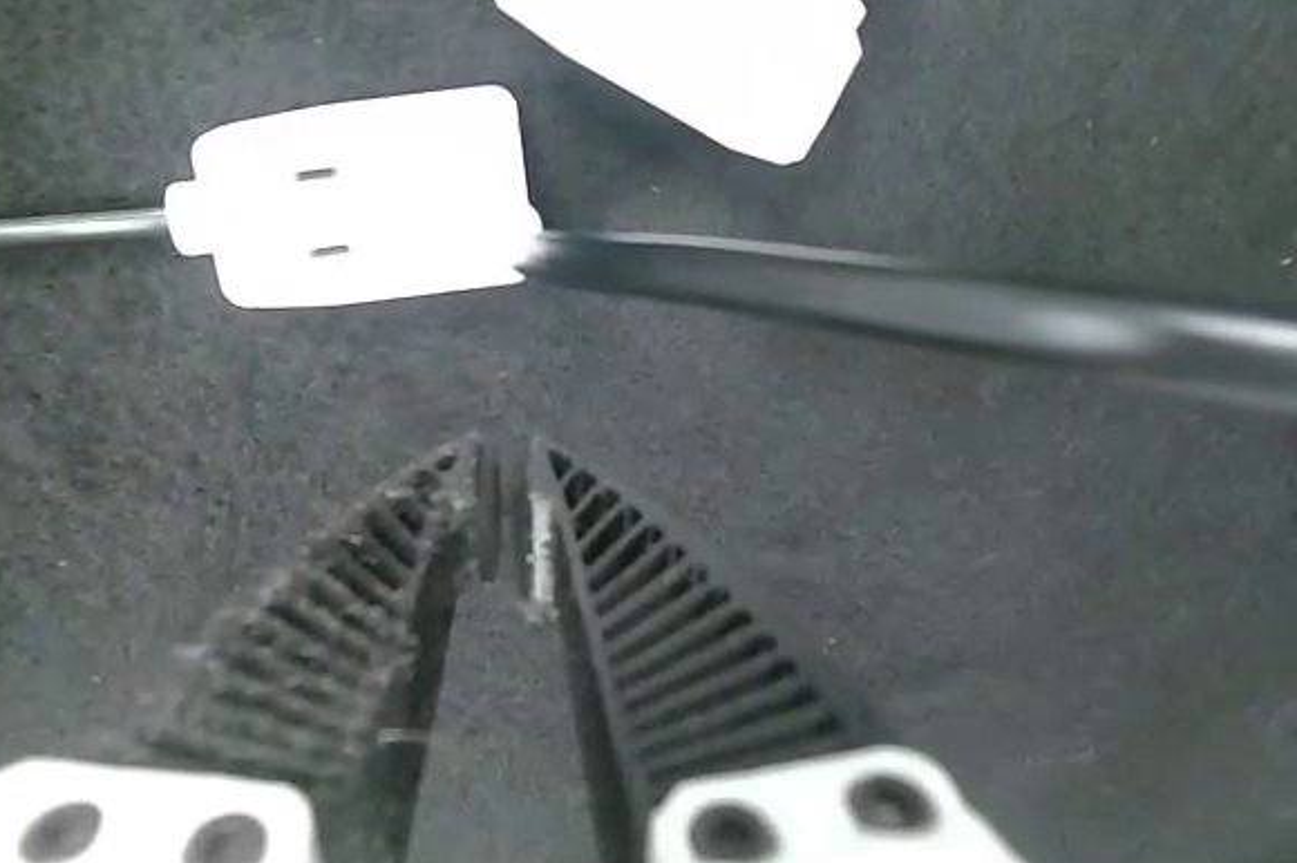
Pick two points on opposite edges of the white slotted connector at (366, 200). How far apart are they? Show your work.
Real size ≈ 5.7 cm
Endpoints: (168, 226), (525, 181)
Size in pixels = √((525 − 168)² + (226 − 181)²) = 360 px
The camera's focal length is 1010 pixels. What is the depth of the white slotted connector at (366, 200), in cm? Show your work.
Depth = focal length × real size / size in pixels = 1010 × 5.7 / 360 = 16.0 cm
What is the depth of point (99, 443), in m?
0.183
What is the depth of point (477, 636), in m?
0.198
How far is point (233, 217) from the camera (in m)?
0.154
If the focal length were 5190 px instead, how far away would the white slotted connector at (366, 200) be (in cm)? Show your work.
Depth = focal length × real size / size in pixels = 5190 × 5.7 / 360 = 82.2 cm
